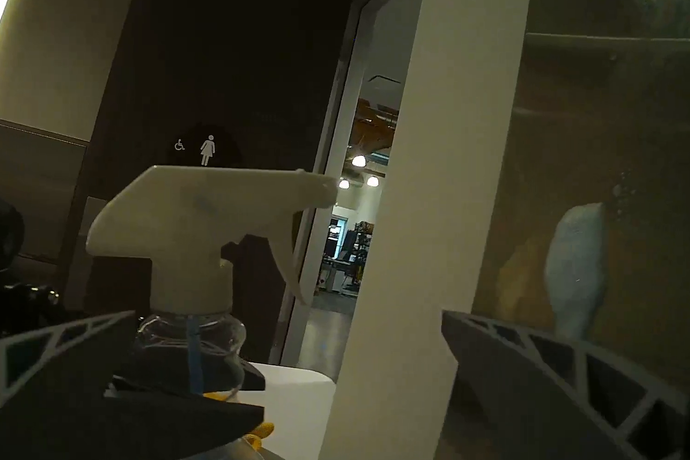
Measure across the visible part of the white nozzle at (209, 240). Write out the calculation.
True size ≈ 5.8 cm
Edge pixels: (207, 315), (212, 168)
Size in pixels = √((212 - 207)² + (315 - 168)²) = 147 px
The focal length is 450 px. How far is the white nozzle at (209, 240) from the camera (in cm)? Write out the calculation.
Distance from the camera = focal length · true size / size in pixels = 450 · 5.8 / 147 = 17.8 cm
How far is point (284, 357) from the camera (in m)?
1.939
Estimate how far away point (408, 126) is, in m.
0.556
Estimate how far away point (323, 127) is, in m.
1.981
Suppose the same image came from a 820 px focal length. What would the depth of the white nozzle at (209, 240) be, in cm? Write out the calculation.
Distance from the camera = focal length · true size / size in pixels = 820 · 5.8 / 147 = 32.4 cm
